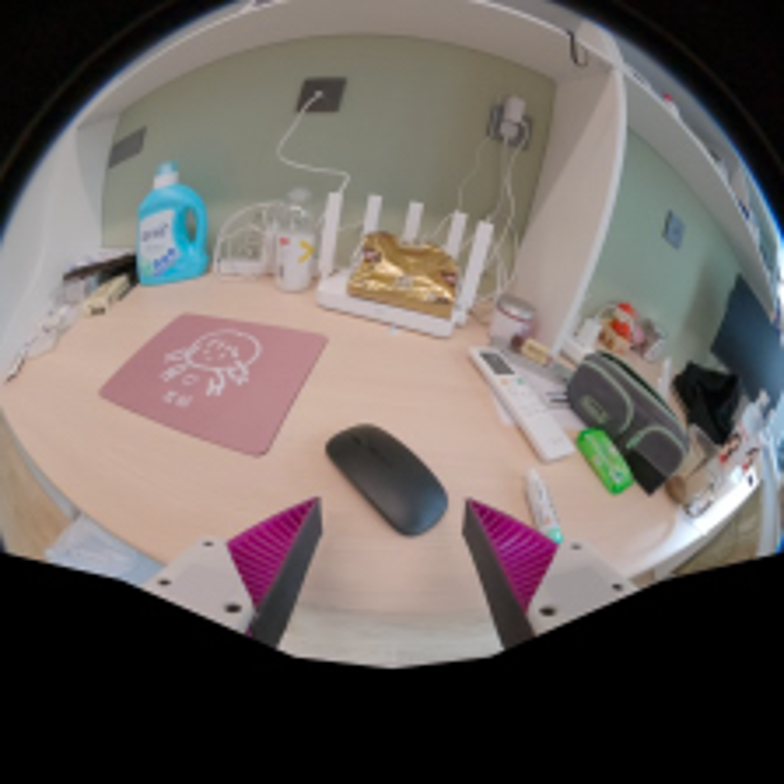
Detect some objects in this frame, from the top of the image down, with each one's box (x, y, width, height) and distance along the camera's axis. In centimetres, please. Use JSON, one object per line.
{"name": "blue detergent bottle", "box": [136, 161, 70, 126], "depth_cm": 44.8}
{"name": "clear plastic bottle", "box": [276, 189, 39, 101], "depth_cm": 43.1}
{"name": "white wifi router", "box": [315, 192, 179, 144], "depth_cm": 44.8}
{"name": "gold foil package", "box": [346, 231, 112, 87], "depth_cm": 41.7}
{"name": "glass jar", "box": [490, 294, 46, 60], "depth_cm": 44.8}
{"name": "pink mouse pad", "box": [102, 315, 224, 140], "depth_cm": 30.2}
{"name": "white remote control", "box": [469, 346, 105, 116], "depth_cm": 34.6}
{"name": "gray pencil case", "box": [567, 354, 123, 140], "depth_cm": 30.5}
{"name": "black computer mouse", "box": [326, 424, 122, 112], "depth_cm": 21.6}
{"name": "green packet", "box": [578, 427, 56, 67], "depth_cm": 29.2}
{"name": "white tube", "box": [528, 469, 36, 73], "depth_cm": 23.4}

